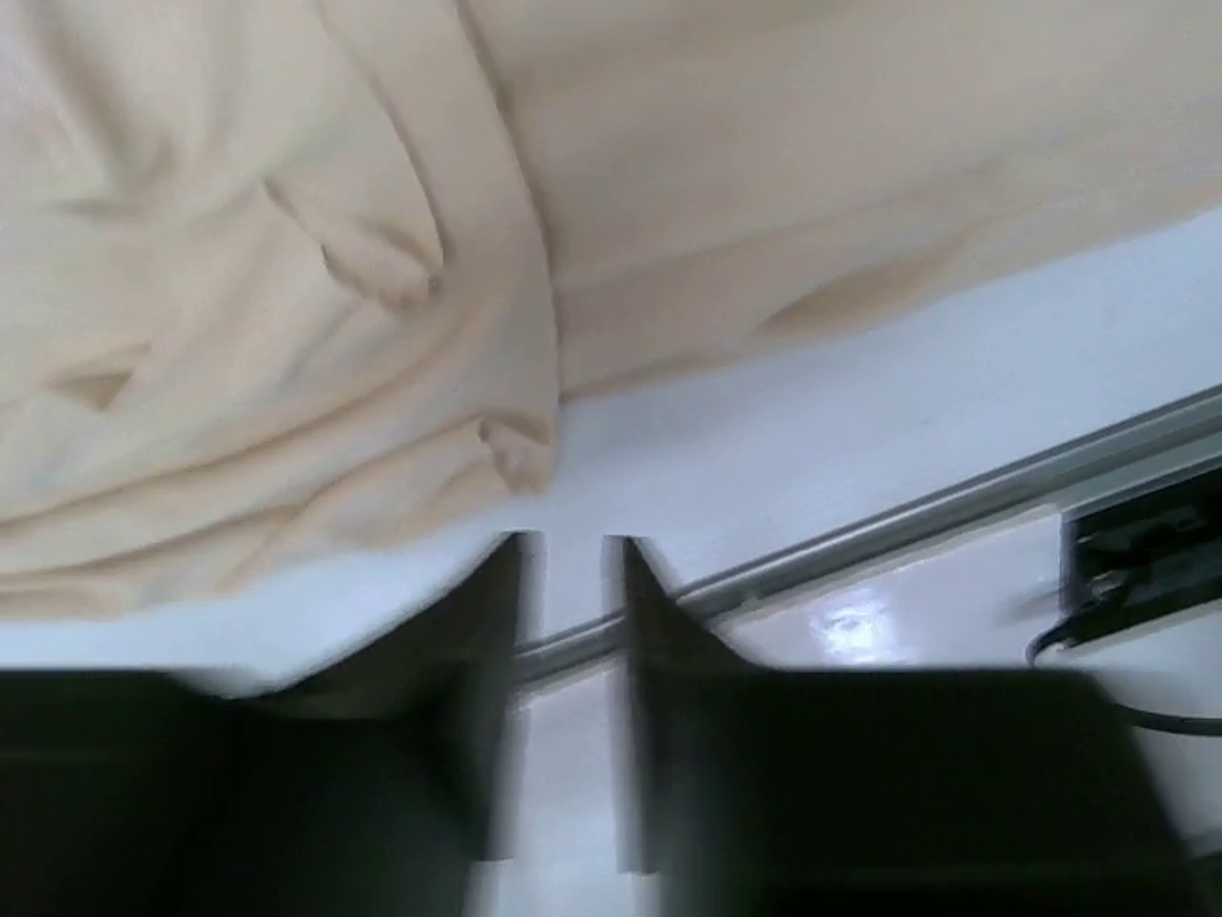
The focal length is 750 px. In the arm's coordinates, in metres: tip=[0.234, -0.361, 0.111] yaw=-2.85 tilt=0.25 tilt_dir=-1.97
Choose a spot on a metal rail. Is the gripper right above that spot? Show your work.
Metal rail: at (1100, 467)
Where the gripper would land: (530, 320)
Error right in the picture ≈ 0.229 m
Error up in the picture ≈ -0.087 m
Picture right, in the arm's axes = (cos(yaw), sin(yaw)) = (cos(-2.85), sin(-2.85)) = (-0.958, -0.287)
Picture up, in the arm's axes = (-sin(yaw), cos(yaw)) = (0.287, -0.958)
Move = error right × picture right + error up × picture up = 0.229 × (-0.958, -0.287) + (-0.087) × (0.287, -0.958) = (-0.244, 0.018) m
Goal = tip + move = (0.234, -0.361) + (-0.244, 0.018) = (-0.010, -0.343) m
Distance to move = √((-0.244)² + 0.018²) = 0.245 m
Lined up (within 0.02 m)? 0.245 ≥ 0.02, so no
